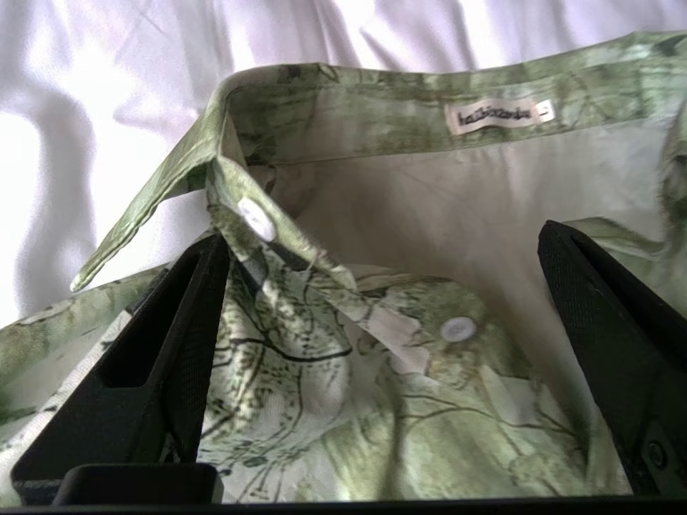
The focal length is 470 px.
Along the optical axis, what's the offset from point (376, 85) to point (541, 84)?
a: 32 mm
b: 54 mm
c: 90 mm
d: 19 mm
a

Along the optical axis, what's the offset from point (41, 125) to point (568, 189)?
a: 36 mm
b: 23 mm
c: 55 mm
c

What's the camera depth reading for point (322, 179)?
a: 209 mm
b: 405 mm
a

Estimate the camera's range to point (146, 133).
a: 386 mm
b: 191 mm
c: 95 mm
b

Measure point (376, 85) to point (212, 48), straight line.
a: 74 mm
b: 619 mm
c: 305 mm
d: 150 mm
a

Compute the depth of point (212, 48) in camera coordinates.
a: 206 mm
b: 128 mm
a

